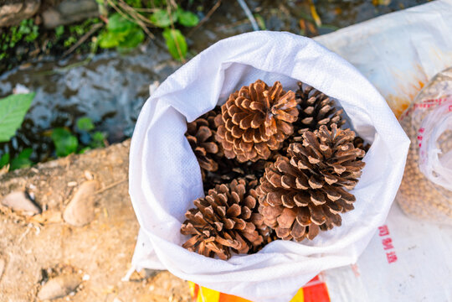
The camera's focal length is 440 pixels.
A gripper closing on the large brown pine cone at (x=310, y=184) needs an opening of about 4.1 inches.
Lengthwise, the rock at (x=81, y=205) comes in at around 3.1 inches.
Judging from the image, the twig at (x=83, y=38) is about 4.1 inches long.
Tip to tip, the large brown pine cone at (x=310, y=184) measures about 5.9 inches.
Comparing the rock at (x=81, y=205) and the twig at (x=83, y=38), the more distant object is the twig.
